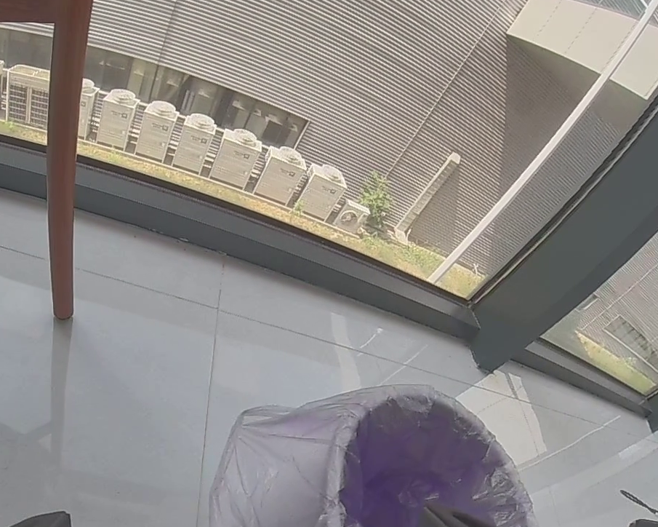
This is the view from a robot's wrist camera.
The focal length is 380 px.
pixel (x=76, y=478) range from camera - 29.0 centimeters.
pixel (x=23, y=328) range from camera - 36.9 centimeters.
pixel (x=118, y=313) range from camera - 46.9 centimeters.
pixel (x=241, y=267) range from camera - 67.8 centimeters.
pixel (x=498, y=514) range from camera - 28.9 centimeters.
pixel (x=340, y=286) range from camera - 76.6 centimeters.
